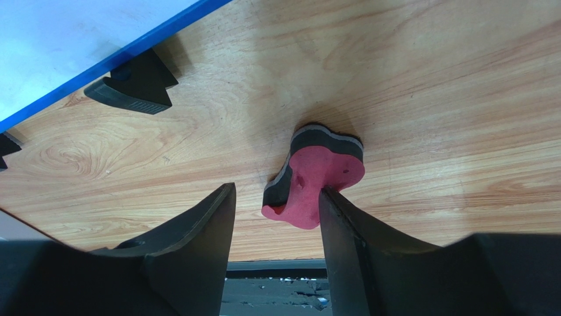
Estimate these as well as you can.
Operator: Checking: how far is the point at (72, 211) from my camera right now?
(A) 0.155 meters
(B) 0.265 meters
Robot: B
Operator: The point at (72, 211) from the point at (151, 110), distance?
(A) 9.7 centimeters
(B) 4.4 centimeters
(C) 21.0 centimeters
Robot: C
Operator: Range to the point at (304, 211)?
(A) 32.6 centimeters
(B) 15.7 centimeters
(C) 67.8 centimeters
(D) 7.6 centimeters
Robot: B
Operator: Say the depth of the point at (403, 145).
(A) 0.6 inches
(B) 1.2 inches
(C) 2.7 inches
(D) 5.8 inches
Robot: D
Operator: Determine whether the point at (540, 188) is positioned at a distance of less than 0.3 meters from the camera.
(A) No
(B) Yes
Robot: B
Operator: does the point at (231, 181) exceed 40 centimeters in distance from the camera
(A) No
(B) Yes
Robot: A
